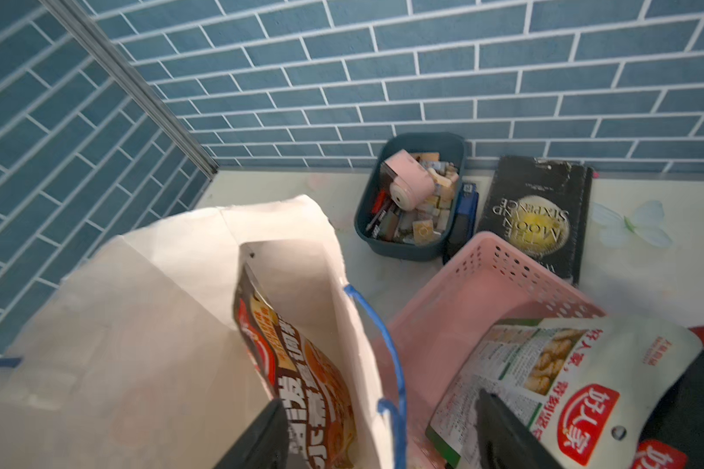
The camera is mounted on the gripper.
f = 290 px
**Can you see if the pink basket at pixel x=486, y=287 is left of the fingertips?**
no

**Along the tool's pointing axis, how far past the tip is the pink basket at pixel x=486, y=287? Answer in inches.**
approx. 12.5 inches

